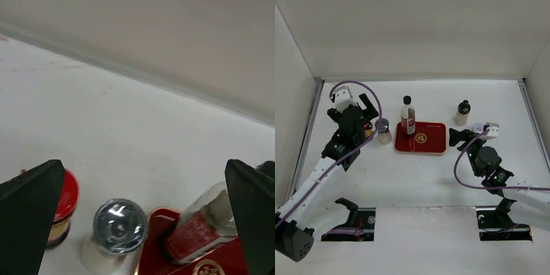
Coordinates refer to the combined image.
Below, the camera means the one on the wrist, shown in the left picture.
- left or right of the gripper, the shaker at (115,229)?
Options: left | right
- left
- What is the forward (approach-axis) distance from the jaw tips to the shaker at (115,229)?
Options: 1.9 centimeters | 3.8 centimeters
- 3.8 centimeters
